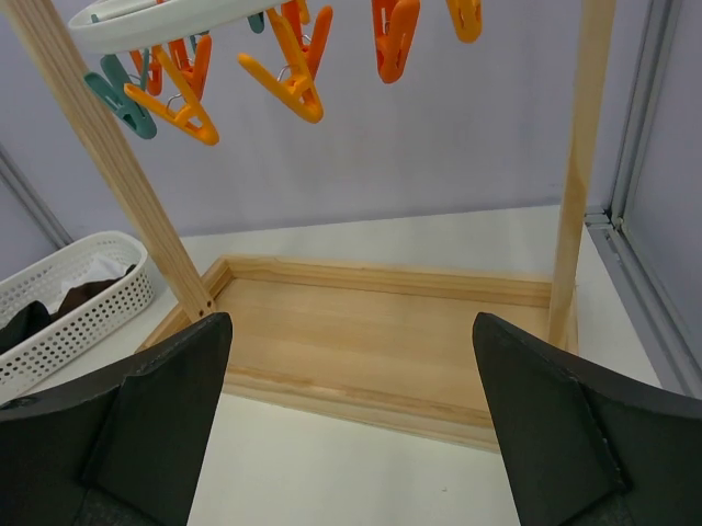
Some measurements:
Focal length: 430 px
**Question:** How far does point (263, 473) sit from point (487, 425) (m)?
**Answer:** Approximately 0.253 m

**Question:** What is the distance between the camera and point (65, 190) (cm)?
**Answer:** Approximately 92.7 cm

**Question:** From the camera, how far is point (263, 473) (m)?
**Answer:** Approximately 0.481 m

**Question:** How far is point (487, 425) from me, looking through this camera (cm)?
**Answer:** Approximately 45.3 cm

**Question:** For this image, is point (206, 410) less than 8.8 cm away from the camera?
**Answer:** No

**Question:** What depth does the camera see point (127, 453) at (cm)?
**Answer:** Approximately 8.4 cm

